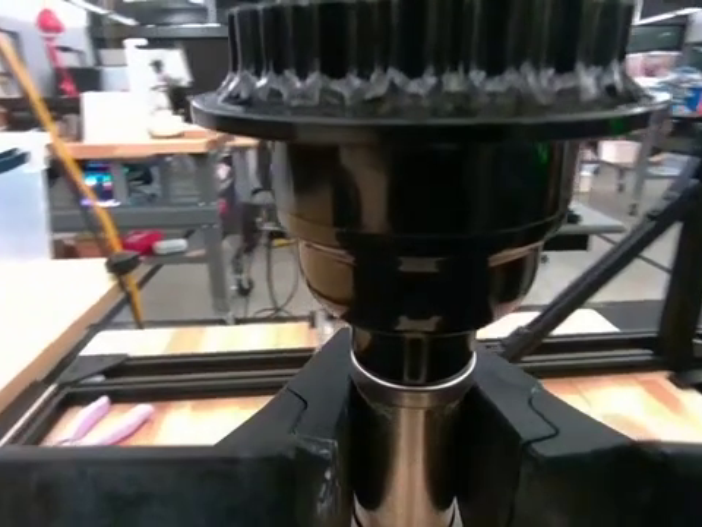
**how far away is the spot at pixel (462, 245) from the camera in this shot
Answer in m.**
0.062

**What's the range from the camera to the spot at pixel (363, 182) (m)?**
0.061

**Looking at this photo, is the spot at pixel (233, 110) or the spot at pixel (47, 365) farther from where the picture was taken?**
spot at pixel (47, 365)

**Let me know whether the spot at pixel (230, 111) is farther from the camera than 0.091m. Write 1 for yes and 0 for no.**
0

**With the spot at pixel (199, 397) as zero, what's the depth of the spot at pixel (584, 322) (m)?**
0.097

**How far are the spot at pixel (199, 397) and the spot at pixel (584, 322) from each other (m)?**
0.430

